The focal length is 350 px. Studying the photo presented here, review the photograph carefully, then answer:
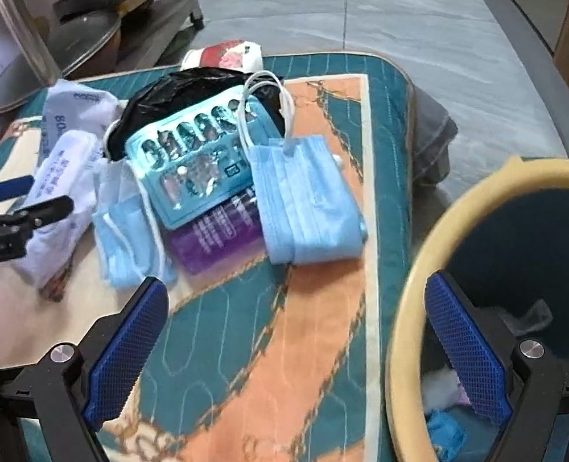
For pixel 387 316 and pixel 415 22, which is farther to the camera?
pixel 415 22

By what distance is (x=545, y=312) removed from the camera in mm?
287

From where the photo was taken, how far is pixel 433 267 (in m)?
0.172

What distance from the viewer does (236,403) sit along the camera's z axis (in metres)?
0.181

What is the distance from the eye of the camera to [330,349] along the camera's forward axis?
18.7 centimetres

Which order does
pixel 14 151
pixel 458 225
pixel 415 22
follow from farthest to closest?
1. pixel 415 22
2. pixel 14 151
3. pixel 458 225

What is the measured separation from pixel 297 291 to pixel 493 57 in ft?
2.511

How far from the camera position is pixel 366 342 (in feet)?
0.603

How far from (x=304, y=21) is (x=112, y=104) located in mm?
735

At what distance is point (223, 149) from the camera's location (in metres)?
0.216

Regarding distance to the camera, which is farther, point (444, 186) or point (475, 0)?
point (475, 0)

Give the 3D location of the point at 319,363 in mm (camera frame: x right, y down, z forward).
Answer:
(19, 74, 184)

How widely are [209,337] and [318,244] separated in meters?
0.088

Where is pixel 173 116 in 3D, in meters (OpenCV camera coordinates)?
(-0.073, -0.073, 0.211)

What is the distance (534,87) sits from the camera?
56.6cm

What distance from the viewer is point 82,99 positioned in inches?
10.17

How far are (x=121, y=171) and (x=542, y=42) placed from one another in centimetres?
77.0

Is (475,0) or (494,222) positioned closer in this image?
(494,222)

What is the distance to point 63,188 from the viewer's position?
245mm

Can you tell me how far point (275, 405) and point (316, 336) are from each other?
46 millimetres

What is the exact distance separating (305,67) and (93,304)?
280 mm

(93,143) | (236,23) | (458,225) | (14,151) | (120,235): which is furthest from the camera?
(236,23)

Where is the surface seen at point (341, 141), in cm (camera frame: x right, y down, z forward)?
(4.3, -6.8, 26.0)
